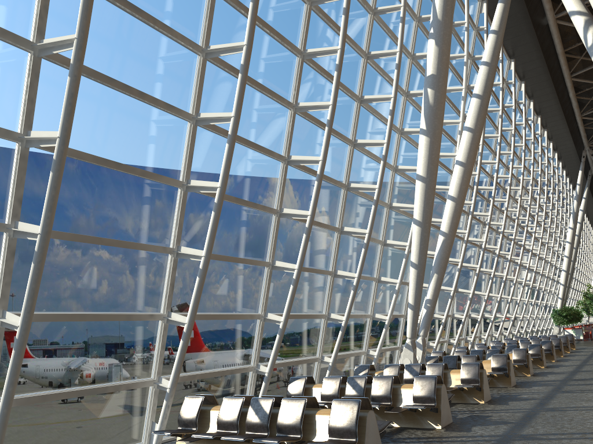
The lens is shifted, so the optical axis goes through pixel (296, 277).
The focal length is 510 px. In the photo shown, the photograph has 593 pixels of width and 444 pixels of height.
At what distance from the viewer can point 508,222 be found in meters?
28.7

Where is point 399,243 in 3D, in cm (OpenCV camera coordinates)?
(302, -101, 1500)

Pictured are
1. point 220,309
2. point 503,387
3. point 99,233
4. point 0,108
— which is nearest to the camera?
point 0,108

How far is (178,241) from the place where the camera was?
28.0ft

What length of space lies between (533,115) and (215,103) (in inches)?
982

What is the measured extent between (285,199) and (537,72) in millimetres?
20827

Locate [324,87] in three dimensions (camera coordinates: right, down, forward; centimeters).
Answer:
(63, -433, 1164)

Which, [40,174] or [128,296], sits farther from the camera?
[128,296]

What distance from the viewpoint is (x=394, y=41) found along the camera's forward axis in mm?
14191

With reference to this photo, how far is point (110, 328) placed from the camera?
7.78m

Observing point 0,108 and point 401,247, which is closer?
point 0,108

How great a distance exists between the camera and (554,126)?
3274 centimetres

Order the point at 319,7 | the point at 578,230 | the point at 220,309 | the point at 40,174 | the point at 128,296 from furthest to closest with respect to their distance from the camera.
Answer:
1. the point at 578,230
2. the point at 319,7
3. the point at 220,309
4. the point at 128,296
5. the point at 40,174

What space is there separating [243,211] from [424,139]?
563 centimetres

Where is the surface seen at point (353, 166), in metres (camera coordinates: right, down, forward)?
(1.48, -2.89, 13.27)

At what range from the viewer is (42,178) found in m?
6.60

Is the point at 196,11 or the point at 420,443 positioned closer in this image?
the point at 420,443

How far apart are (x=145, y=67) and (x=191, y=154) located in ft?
4.87

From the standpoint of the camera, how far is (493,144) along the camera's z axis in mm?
24038

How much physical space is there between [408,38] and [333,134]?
507cm

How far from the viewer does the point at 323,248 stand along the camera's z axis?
12604 millimetres

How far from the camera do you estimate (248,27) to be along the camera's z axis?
25.9ft

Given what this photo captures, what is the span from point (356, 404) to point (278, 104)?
6.54 metres
